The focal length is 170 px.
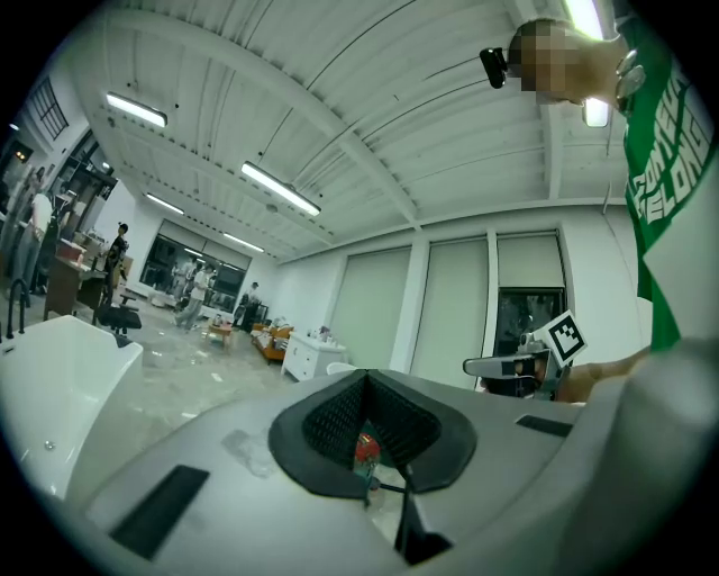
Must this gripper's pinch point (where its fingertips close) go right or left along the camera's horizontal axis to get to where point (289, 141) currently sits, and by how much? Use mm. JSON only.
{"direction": "left", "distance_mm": 839}

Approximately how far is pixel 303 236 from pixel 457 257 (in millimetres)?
3419

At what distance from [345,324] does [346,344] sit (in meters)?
0.364

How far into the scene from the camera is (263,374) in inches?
94.53

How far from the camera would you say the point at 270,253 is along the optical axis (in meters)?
5.017

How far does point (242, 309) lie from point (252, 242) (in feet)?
7.151

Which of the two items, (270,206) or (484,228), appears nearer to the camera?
(484,228)

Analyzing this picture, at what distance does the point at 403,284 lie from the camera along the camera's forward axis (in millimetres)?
2469

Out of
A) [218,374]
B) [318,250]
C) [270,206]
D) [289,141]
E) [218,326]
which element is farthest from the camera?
[318,250]

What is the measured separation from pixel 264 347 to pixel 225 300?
310.2 centimetres

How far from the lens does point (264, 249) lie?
4.741 metres

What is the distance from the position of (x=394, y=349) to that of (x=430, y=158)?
7.210ft

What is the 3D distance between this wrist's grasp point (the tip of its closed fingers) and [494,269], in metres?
1.987

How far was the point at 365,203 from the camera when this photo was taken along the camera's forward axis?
235.7 cm

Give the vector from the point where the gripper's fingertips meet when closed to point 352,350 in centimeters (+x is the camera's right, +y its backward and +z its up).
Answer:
(-17.4, -256.3, -97.7)

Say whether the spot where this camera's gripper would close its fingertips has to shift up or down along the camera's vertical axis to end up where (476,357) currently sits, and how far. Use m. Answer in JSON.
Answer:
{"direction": "down", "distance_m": 0.681}

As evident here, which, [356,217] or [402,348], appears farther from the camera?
[356,217]

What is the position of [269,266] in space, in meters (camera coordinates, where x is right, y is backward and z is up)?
(-3.189, -5.366, 0.729)

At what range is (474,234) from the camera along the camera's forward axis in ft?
6.177

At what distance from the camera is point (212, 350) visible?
2417mm

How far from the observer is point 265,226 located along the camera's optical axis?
3.808m

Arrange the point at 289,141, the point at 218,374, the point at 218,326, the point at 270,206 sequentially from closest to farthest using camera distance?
the point at 289,141 → the point at 218,374 → the point at 270,206 → the point at 218,326

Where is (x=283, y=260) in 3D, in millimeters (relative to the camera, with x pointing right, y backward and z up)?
(-2661, -5414, 912)

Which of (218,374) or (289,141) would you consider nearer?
(289,141)

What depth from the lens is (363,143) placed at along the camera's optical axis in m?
1.424

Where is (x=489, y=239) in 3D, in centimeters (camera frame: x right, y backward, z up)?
(145.0, -164.3, 55.3)

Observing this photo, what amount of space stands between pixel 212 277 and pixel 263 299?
1.854 metres
